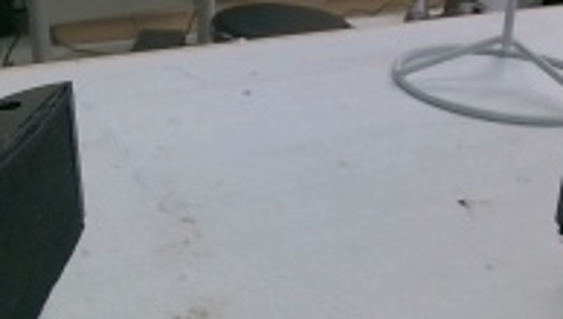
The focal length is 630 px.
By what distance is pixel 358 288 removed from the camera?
0.718 feet

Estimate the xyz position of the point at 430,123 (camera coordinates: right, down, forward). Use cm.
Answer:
(8.2, -2.1, 35.1)

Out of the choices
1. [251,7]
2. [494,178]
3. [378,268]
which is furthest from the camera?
[251,7]

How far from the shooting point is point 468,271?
0.231 m

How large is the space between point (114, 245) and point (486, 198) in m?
0.156

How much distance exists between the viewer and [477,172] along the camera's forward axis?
299 mm

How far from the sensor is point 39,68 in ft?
1.323

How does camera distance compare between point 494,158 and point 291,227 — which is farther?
point 494,158

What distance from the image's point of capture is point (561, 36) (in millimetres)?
521

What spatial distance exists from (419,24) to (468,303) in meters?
0.366

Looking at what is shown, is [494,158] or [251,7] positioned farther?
[251,7]

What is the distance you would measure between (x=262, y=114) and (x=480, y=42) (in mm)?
213

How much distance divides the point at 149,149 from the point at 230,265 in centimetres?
10.1

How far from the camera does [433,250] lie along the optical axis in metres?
0.242

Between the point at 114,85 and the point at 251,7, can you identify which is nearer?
the point at 114,85

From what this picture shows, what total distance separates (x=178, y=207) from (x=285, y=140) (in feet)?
0.270

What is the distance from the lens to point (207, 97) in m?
0.369

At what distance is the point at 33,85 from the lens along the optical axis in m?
0.379

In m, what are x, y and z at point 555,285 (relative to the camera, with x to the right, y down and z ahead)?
(0.094, 0.043, 0.225)

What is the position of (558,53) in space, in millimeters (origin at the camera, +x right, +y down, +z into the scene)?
(209, -80, 476)

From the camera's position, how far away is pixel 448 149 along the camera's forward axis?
32.1 cm

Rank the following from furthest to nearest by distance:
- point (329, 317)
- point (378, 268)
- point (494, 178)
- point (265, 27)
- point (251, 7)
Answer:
point (251, 7), point (265, 27), point (494, 178), point (378, 268), point (329, 317)

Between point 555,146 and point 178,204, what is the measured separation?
196mm
